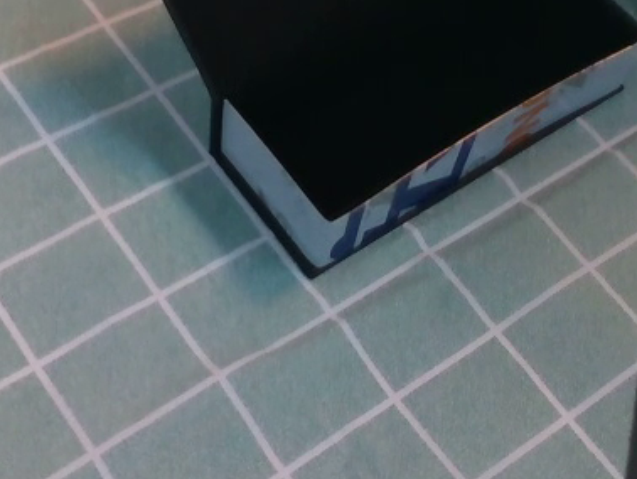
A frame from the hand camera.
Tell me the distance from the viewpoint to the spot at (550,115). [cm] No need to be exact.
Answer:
About 38 centimeters
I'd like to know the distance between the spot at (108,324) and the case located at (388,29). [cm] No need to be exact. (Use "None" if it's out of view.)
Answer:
About 14 centimeters
